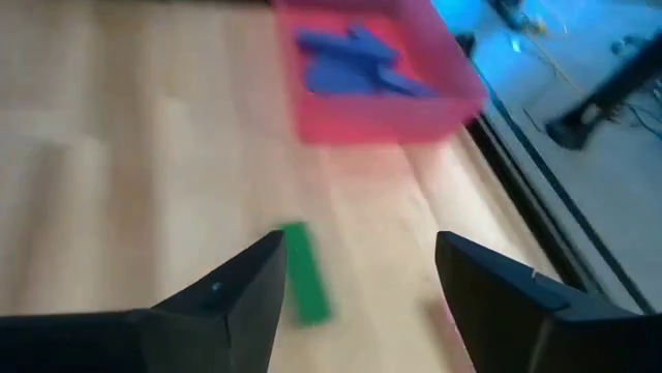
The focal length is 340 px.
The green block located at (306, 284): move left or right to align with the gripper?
right
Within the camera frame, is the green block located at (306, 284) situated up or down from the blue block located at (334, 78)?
down
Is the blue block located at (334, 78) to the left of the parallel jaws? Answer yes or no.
yes
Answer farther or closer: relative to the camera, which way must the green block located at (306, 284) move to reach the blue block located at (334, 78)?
farther
